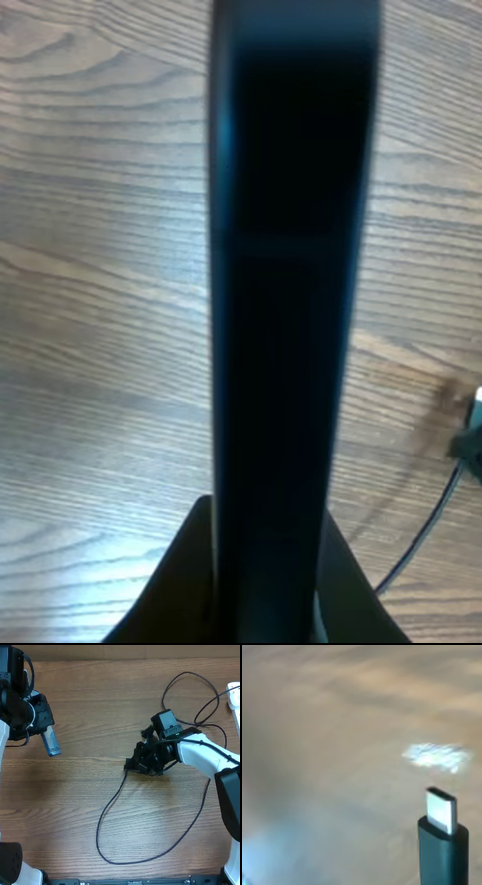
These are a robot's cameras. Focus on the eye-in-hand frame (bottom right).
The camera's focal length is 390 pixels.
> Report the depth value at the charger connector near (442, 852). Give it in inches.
3.0 in
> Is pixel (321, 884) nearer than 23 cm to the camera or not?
nope
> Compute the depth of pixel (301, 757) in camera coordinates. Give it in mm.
244 mm
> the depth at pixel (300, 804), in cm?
28.8 cm
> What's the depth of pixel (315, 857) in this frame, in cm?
31.9 cm
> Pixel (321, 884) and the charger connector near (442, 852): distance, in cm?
28.2 cm
